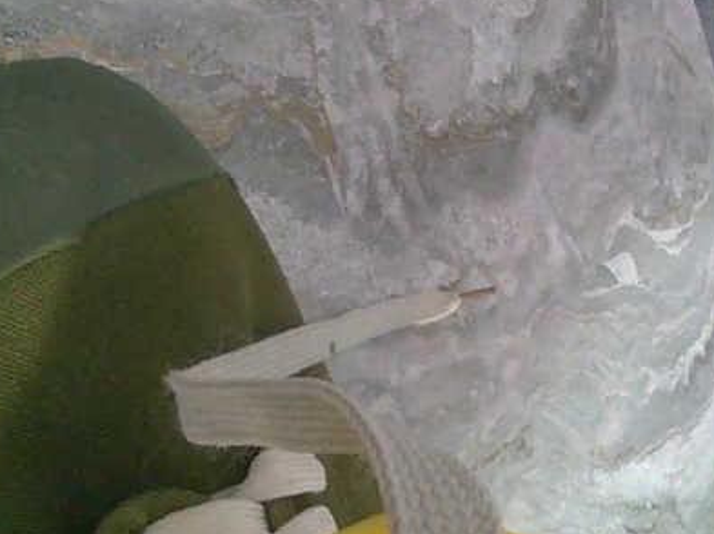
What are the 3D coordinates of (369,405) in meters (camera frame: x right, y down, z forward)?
(0.005, 0.049, 0.251)

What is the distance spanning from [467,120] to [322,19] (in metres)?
0.08

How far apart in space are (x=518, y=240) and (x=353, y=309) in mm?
107

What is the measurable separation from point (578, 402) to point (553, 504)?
5.2cm

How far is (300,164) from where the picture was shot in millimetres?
242

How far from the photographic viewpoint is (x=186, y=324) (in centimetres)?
16.1

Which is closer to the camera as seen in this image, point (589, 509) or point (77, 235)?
point (77, 235)

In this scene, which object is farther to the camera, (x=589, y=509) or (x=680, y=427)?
(x=680, y=427)

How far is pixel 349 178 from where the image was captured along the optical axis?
0.842ft

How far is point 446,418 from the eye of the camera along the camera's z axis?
0.28 metres

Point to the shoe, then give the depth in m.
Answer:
(28,371), 0.142 m

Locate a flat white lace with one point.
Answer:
(427,516)

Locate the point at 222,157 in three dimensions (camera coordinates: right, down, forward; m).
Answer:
(-0.041, -0.034, 0.222)

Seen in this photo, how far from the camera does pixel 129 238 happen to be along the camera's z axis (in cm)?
15.7

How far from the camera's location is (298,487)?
0.477 ft

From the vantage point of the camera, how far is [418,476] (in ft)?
0.20

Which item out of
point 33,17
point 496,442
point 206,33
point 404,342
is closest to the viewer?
point 33,17

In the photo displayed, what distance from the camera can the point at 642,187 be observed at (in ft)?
1.36

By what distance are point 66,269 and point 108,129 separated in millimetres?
33

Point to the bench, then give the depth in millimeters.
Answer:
(536,98), 347 millimeters
